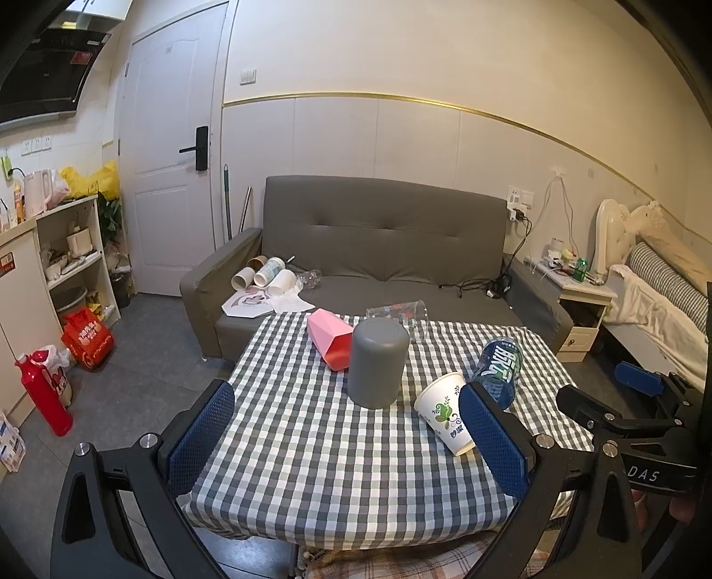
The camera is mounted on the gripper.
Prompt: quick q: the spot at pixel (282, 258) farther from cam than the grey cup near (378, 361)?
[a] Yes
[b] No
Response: [a] Yes

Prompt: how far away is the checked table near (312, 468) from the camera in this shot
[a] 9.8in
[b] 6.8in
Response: [a] 9.8in

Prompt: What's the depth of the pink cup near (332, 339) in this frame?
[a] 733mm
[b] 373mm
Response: [b] 373mm

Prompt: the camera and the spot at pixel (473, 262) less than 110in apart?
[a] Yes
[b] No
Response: [a] Yes

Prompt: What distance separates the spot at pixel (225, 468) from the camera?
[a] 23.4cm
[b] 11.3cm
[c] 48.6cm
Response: [a] 23.4cm

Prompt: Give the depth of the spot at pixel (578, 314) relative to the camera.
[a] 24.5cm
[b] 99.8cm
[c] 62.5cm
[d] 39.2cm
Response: [b] 99.8cm

